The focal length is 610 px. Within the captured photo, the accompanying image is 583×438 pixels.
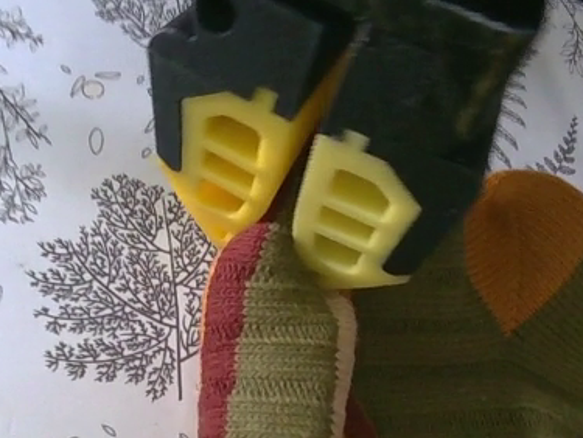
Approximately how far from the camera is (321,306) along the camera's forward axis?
12.2cm

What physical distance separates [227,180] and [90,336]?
2.28 inches

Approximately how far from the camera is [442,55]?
7.5cm

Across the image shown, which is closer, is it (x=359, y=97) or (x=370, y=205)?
(x=359, y=97)

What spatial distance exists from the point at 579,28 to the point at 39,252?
205mm

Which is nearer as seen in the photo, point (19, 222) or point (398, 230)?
point (398, 230)

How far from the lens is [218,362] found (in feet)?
0.39

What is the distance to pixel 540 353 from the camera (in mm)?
163

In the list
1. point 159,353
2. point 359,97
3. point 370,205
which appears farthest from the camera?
point 159,353

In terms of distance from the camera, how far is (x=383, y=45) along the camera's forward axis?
0.250 ft

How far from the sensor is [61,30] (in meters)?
0.18

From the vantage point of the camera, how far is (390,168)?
0.300 feet

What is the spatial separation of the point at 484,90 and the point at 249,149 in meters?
0.04

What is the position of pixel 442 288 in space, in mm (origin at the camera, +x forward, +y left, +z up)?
(159, -39, -18)

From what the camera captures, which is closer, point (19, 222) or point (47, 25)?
point (19, 222)

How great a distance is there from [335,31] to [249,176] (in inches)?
1.57

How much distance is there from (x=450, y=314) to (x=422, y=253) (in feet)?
0.19

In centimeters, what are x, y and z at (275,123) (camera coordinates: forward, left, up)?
(9.7, 0.3, 1.5)

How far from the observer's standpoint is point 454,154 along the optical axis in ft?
0.28

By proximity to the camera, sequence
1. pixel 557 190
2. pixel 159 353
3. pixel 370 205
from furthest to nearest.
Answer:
pixel 557 190 > pixel 159 353 > pixel 370 205

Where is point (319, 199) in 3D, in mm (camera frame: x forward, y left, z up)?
(106, -5, 3)

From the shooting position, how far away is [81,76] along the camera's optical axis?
0.17 meters
